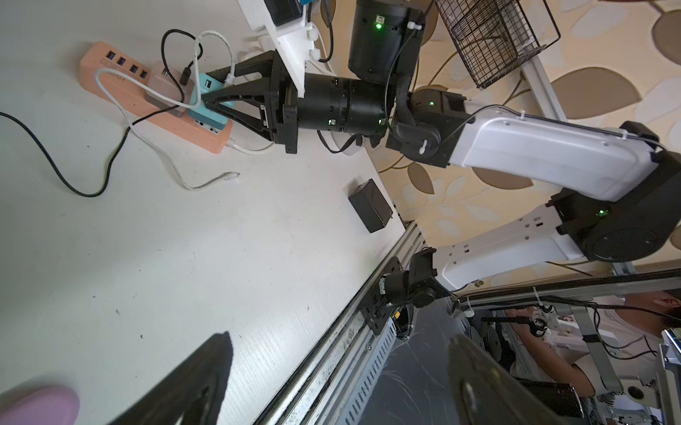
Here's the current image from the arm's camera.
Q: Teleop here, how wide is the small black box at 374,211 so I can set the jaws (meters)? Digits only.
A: 0.076
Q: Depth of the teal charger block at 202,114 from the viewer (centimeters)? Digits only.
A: 30.1
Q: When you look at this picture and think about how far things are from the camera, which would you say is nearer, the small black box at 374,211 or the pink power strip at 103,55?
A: pink power strip
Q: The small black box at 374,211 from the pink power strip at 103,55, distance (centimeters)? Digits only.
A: 47.5
